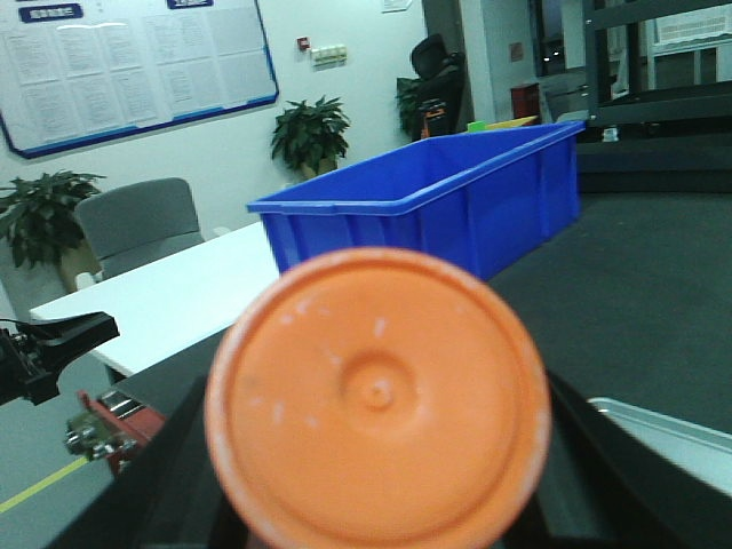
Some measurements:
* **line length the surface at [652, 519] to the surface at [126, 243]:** 235.0 centimeters.
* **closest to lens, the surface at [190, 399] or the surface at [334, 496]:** The surface at [334, 496].
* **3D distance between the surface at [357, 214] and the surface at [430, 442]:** 63.8 centimeters.
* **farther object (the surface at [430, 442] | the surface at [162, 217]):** The surface at [162, 217].
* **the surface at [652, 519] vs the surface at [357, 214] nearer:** The surface at [652, 519].
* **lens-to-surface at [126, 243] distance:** 220.8 centimeters.
